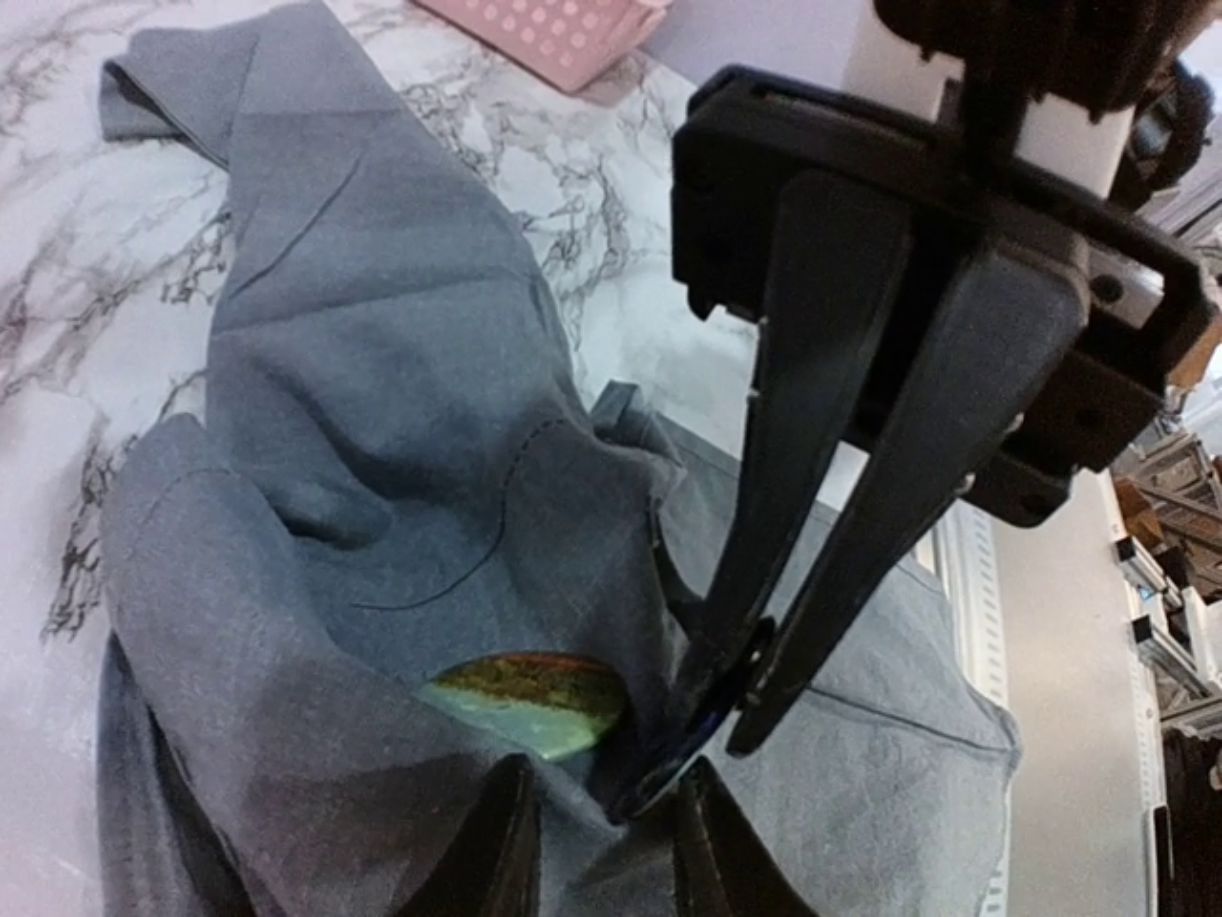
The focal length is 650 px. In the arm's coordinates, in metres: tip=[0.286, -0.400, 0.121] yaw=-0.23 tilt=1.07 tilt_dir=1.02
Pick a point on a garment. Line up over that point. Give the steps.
Garment: at (396, 505)
Spot straight below the gripper: (608, 785)
Gap right in the image ~ -0.022 m
Gap up in the image ~ 0.084 m
Image right, in the arm's axes = (cos(yaw), sin(yaw)) = (cos(-0.23), sin(-0.23)) = (0.974, -0.228)
Image up, in the arm's axes = (-sin(yaw), cos(yaw)) = (0.228, 0.974)
Move = gap right * image right + gap up * image up = -0.022 * (0.974, -0.228) + 0.084 * (0.228, 0.974) = (-0.002, 0.087) m
Goal = tip + move = (0.286, -0.400) + (-0.002, 0.087) = (0.284, -0.313) m
Distance to move = sqrt((-0.002)**2 + 0.087**2) = 0.087 m
Lined up to begin with (within 0.02 m)? 0.087 >= 0.02, so no
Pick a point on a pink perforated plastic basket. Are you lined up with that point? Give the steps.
Pink perforated plastic basket: at (566, 39)
Spot straight below the gripper: (608, 785)
Gap right in the image ~ 0.007 m (as if seen from straight overhead; perspective puts the point's pixel left of the landing spot)
Gap up in the image ~ 0.393 m
Image right, in the arm's axes = (cos(yaw), sin(yaw)) = (cos(-0.23), sin(-0.23)) = (0.974, -0.228)
Image up, in the arm's axes = (-sin(yaw), cos(yaw)) = (0.228, 0.974)
Move = gap right * image right + gap up * image up = 0.007 * (0.974, -0.228) + 0.393 * (0.228, 0.974) = (0.096, 0.381) m
Goal = tip + move = (0.286, -0.400) + (0.096, 0.381) = (0.382, -0.019) m
Distance to move = sqrt(0.096**2 + 0.381**2) = 0.393 m
Lined up (within 0.02 m)? 0.393 >= 0.02, so no
